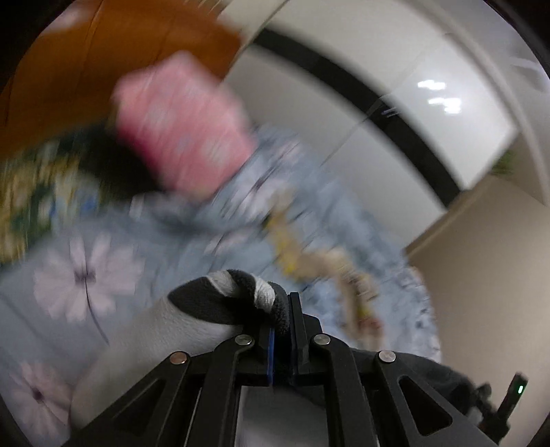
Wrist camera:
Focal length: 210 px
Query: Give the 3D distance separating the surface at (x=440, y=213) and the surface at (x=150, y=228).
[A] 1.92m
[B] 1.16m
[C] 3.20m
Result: A
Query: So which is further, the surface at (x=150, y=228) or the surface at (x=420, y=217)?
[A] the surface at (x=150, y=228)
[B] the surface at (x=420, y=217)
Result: B
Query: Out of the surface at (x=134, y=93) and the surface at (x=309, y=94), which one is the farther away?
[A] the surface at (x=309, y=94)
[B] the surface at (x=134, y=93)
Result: A
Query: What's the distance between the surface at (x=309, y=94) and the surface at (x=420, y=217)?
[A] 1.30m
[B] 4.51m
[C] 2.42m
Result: A
